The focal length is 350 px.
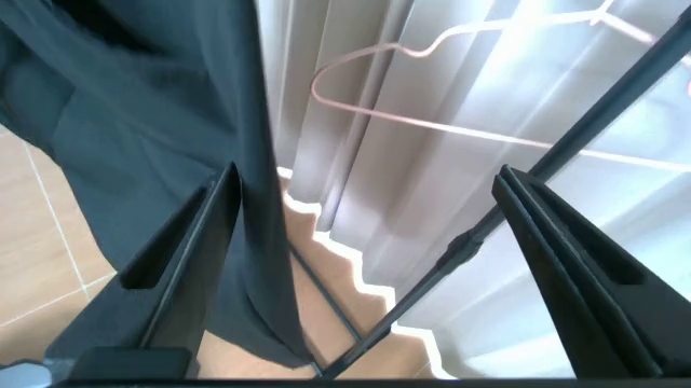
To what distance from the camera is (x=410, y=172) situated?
969 millimetres

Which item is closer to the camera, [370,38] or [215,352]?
[370,38]

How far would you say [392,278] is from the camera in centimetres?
125.8

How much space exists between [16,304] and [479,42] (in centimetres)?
137.8

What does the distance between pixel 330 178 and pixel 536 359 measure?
31.61 inches

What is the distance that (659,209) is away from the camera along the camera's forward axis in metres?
0.510

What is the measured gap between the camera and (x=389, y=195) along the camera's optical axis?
108.3 centimetres

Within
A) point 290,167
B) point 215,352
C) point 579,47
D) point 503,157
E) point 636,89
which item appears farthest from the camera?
point 290,167

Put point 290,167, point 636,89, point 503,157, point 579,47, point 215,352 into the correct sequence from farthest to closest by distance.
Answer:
point 290,167 > point 215,352 > point 503,157 > point 579,47 > point 636,89

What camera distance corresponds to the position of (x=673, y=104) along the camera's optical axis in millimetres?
437

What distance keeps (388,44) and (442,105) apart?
0.572 feet

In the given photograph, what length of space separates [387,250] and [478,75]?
657 millimetres

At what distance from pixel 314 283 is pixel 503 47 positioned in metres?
0.976

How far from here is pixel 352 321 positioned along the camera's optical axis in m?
1.226

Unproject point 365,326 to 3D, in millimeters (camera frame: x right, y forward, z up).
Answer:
(75, 1224, -464)

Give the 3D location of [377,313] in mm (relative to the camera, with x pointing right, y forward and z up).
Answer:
(121, 1264, -431)

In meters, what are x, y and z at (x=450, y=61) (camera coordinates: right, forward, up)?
(0.213, 0.693, 0.264)

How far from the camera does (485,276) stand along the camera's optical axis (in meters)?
0.866

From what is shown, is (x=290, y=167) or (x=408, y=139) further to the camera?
(x=290, y=167)

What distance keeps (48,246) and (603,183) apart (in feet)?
4.877

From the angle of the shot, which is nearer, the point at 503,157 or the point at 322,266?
the point at 503,157

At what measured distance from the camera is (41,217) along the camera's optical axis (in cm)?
115.4

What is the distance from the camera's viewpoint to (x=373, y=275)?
1290 millimetres
